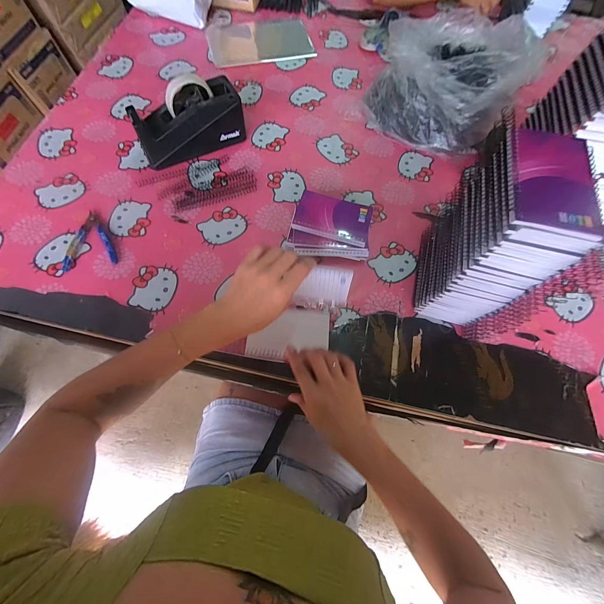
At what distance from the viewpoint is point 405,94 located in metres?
0.583

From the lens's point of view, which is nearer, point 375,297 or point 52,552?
point 52,552

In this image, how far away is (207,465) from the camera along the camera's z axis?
51.3 cm

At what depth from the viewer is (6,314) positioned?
1.482ft

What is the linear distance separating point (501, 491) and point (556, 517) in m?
0.252

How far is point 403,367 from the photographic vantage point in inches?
17.81

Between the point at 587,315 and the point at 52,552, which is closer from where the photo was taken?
the point at 52,552

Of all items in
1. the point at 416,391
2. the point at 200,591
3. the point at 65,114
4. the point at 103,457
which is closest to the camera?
the point at 200,591

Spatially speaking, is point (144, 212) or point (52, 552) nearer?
point (52, 552)

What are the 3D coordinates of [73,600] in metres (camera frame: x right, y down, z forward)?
(-0.129, 0.169, 0.162)

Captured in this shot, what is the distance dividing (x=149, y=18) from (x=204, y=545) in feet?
3.710

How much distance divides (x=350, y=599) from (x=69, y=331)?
50.1 centimetres

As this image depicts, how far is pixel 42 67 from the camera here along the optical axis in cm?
159.7

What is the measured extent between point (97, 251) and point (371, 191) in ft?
1.716

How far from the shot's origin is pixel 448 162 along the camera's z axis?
2.018 feet

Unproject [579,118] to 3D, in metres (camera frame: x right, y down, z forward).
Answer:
(0.375, -0.248, 0.385)

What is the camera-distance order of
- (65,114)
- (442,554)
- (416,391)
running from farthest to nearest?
(65,114) → (416,391) → (442,554)

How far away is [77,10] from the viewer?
1745 millimetres

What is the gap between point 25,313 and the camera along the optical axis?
1.470 feet

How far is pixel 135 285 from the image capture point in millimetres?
479

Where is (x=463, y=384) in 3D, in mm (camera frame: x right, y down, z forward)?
(254, 130, 449)

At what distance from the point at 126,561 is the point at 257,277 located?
0.257 m

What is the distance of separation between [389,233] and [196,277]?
14.37 inches
